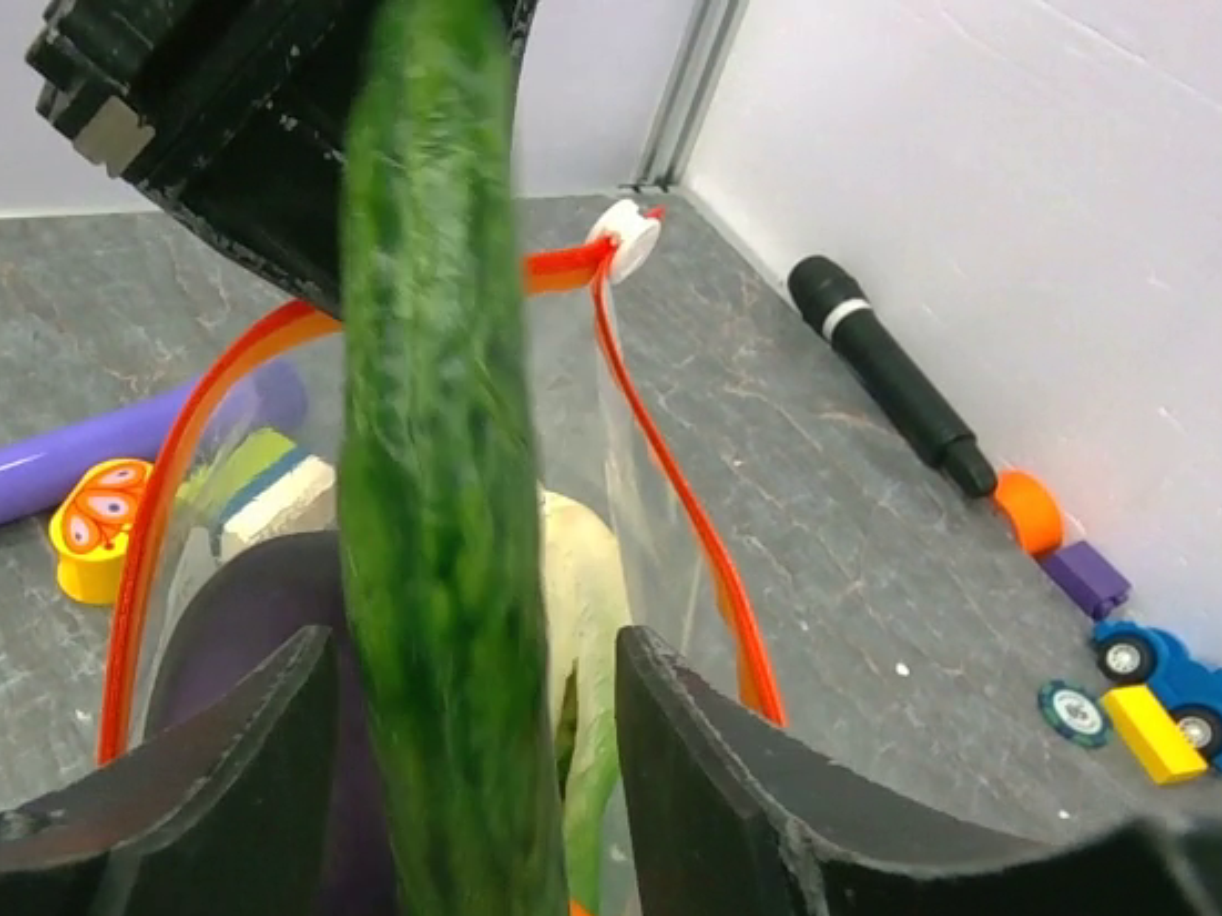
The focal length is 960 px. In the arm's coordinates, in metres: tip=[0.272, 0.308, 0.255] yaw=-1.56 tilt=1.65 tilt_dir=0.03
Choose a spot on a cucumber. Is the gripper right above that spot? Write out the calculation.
Cucumber: pixel (451, 533)
Going straight down, the gripper lands at: (477, 643)
Offset right in the picture ≈ -0.010 m
Offset up in the picture ≈ -0.004 m
Picture right, in the arm's axes = (cos(yaw), sin(yaw)) = (cos(-1.56), sin(-1.56)) = (0.011, -1.000)
Picture up, in the arm's axes = (-sin(yaw), cos(yaw)) = (1.000, 0.011)
Move = offset right × picture right + offset up × picture up = -0.010 × (0.011, -1.000) + (-0.004) × (1.000, 0.011) = (-0.004, 0.010) m
Goal = tip + move = (0.272, 0.308) + (-0.004, 0.010) = (0.268, 0.318) m
Distance to move = √((-0.004)² + 0.010²) = 0.011 m
Lined up (within 0.02 m)? 0.011 < 0.02, so yes
